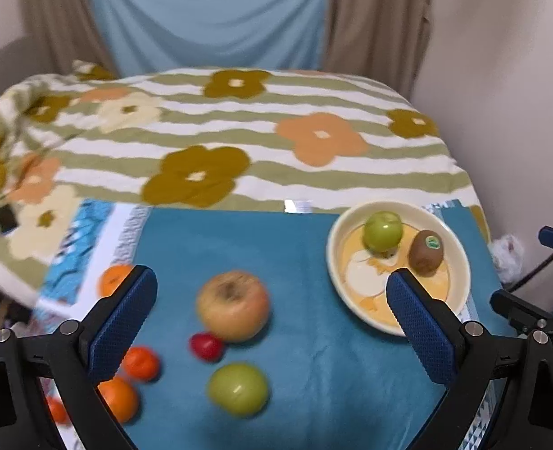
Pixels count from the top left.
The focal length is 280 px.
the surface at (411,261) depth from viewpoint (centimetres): 33
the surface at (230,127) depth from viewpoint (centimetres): 84
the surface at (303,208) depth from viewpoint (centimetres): 66
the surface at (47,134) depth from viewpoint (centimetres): 73
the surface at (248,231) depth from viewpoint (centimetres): 38
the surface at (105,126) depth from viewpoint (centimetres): 82
